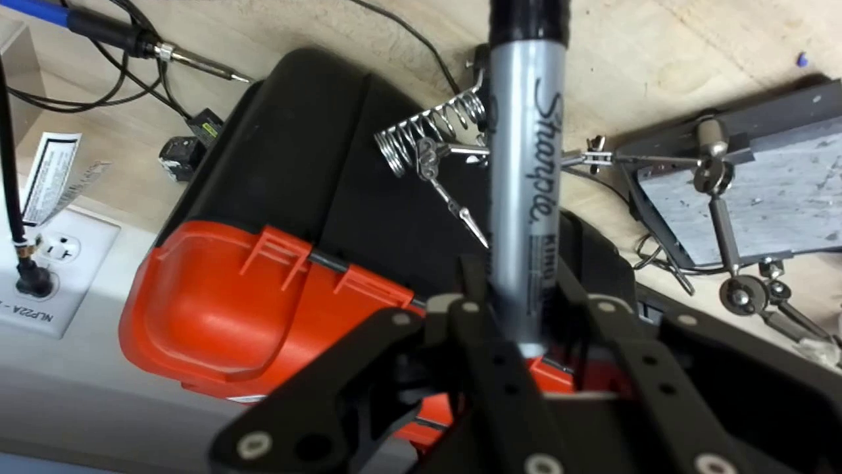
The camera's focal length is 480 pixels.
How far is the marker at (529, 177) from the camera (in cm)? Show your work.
Real span: about 1.9 cm
Edge pixels: (489, 176), (559, 179)
Span in pixels = sqrt((559 - 489)^2 + (179 - 176)^2) = 70 px
Depth = focal length * real span / span in pixels = 480 * 1.9 / 70 = 13.0 cm
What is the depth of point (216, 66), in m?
0.37
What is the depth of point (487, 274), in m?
0.15
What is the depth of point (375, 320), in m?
0.12
